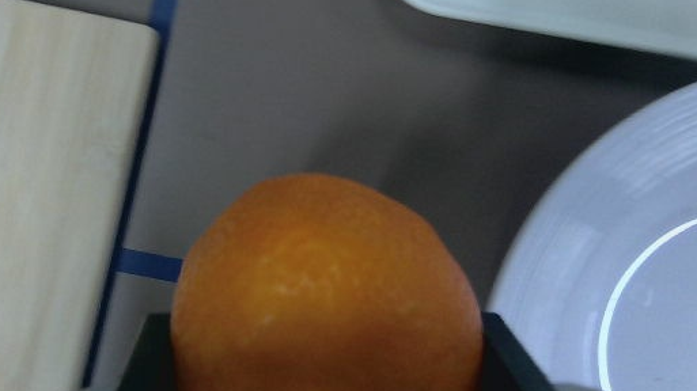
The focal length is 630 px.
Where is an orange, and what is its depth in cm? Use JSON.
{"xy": [326, 325], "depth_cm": 12.4}
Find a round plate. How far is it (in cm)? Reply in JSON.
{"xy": [598, 281], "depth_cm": 24.8}
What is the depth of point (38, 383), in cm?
24.9
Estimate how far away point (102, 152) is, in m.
0.244
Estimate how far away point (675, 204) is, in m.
0.243
